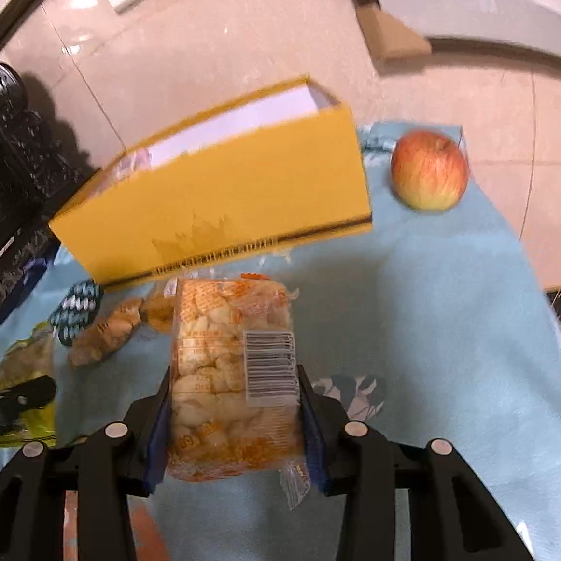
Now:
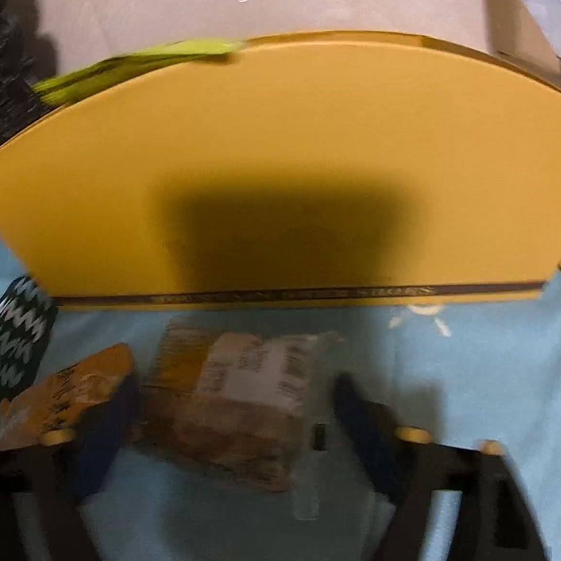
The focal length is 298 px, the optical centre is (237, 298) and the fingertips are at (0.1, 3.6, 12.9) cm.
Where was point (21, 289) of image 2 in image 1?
[78, 289]
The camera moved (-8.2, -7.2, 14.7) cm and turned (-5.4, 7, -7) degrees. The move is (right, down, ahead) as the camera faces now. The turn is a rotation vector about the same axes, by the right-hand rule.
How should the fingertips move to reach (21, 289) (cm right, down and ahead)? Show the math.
Same point in image 1: (78, 289)
Lens distortion: too large to triangulate
Depth by eye ≈ 21.6 cm
Right of the camera ≈ -19.3 cm
Down from the camera ≈ -0.8 cm
From the fingertips = (right, down, depth) - fingertips = (-19.3, -0.8, 21.6) - (0.1, 3.6, 12.9) = (-19.4, -4.4, 8.7) cm
Would closing now pinch that exact spot? no
